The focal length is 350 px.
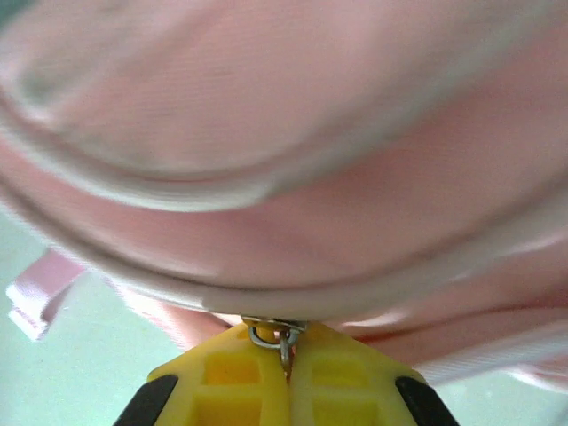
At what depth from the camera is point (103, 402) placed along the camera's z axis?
20.7 centimetres

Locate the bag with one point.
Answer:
[293,160]

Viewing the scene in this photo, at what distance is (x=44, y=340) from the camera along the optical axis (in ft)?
0.70

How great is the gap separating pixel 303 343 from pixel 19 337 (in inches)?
8.94

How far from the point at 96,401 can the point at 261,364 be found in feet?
0.64

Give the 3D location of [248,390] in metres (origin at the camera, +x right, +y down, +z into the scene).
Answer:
(-0.006, 0.031, 0.060)

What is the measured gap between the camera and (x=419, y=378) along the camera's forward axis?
64mm

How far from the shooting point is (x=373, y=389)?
6.0cm

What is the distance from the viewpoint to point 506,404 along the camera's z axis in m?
0.16

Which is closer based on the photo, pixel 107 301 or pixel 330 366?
pixel 330 366

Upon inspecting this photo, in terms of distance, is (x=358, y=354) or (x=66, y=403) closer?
(x=358, y=354)

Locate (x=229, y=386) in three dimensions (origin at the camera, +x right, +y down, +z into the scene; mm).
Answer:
(-9, 30, 61)

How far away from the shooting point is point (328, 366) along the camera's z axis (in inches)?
2.82

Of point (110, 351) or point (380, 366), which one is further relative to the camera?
point (110, 351)

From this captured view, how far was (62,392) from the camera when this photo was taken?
213 millimetres

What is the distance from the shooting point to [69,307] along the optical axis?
209 mm

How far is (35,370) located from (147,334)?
8.5cm

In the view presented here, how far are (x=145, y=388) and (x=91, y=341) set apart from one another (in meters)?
0.18
